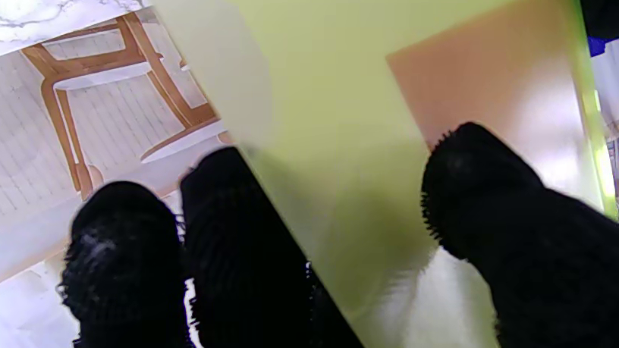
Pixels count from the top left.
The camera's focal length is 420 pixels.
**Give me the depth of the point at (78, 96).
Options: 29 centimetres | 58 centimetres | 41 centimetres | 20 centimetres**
58 centimetres

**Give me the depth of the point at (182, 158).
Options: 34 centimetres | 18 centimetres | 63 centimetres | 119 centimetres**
63 centimetres

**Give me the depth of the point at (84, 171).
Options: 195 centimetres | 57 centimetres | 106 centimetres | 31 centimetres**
57 centimetres

